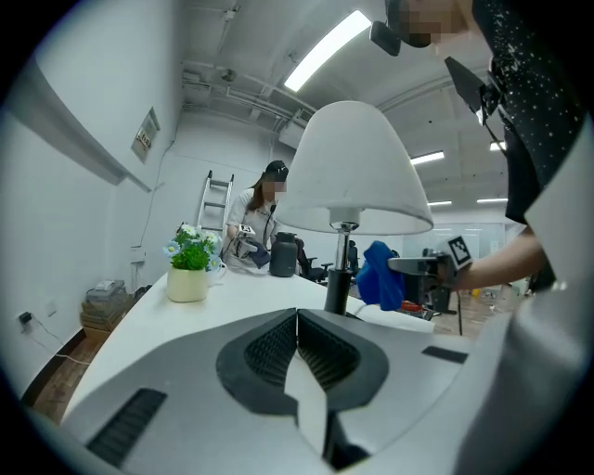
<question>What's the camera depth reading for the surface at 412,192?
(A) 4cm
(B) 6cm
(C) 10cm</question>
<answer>(C) 10cm</answer>
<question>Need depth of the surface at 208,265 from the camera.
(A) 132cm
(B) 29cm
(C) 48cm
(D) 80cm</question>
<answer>(B) 29cm</answer>
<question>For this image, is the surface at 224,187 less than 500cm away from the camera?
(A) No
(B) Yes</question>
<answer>(B) Yes</answer>
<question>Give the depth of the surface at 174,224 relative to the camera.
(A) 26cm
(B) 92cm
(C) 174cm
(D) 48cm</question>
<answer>(C) 174cm</answer>
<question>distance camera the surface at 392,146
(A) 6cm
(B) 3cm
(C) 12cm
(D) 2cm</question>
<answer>(C) 12cm</answer>
